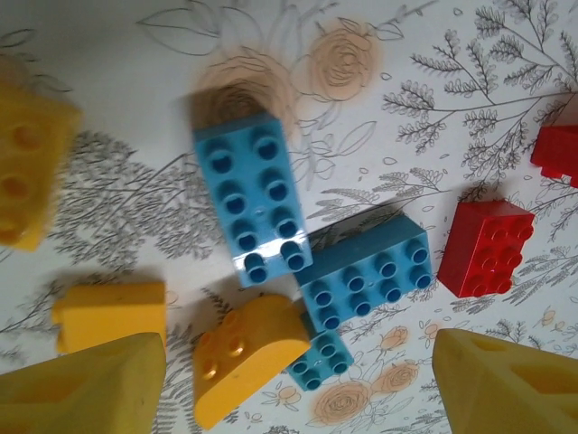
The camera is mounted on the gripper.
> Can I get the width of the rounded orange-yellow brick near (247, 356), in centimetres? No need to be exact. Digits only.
3
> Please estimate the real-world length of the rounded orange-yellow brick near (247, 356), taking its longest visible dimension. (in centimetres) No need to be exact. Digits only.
6
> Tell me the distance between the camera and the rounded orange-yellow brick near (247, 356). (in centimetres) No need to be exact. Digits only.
15
